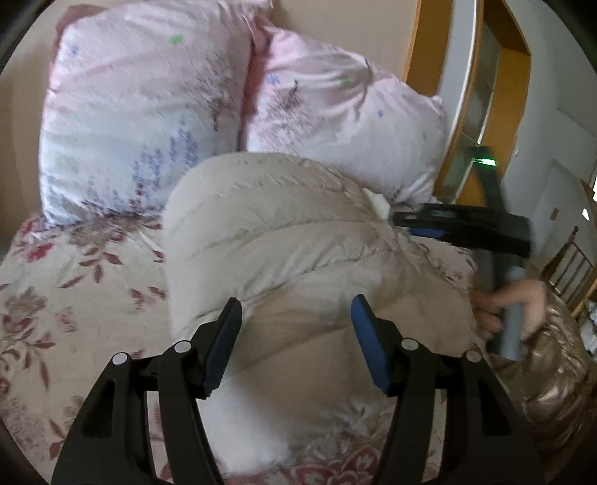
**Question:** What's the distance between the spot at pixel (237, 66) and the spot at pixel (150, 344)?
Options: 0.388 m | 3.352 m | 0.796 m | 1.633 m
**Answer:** 0.388 m

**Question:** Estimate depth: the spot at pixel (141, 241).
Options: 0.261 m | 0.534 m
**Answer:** 0.261 m

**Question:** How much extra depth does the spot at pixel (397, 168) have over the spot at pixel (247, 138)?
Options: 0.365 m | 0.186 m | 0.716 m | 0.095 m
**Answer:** 0.095 m

